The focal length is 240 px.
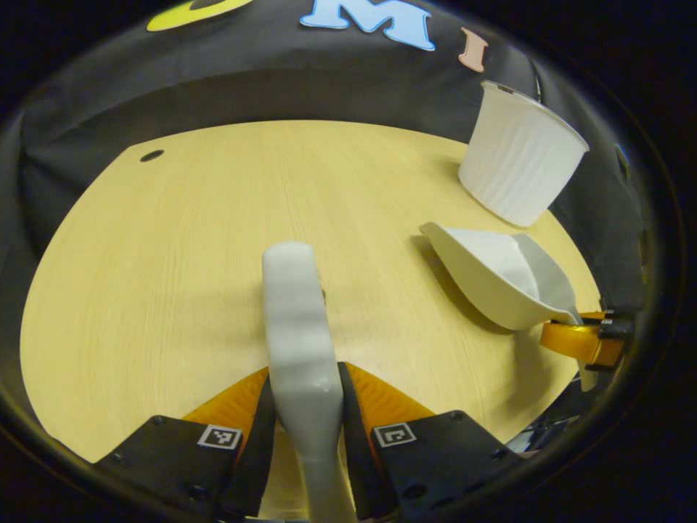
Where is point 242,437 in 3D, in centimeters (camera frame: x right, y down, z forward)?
(-3.5, 7.7, 5.7)

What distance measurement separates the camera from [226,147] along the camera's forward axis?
0.352m

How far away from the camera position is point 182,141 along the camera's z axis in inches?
14.66

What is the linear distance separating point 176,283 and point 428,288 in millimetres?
258

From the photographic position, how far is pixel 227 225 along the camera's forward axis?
0.761 feet

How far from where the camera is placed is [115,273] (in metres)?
0.167

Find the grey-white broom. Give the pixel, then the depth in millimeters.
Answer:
(298, 319), 119 millimeters

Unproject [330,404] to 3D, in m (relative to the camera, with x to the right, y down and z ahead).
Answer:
(-0.005, 0.079, 0.093)

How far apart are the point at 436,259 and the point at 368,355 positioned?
0.488 ft

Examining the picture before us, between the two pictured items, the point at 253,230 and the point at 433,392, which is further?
the point at 253,230

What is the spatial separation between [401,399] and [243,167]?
14.78 inches

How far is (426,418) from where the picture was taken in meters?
0.070

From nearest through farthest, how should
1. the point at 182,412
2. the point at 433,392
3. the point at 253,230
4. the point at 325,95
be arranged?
the point at 182,412 < the point at 433,392 < the point at 253,230 < the point at 325,95

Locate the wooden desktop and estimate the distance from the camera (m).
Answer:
(168, 277), 0.184 m

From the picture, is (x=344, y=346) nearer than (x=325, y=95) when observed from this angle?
Yes

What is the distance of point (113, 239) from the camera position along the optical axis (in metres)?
0.190

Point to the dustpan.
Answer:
[501,272]

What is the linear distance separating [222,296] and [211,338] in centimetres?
4.6

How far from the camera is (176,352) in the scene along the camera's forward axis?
0.144 m

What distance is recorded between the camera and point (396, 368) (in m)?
0.176
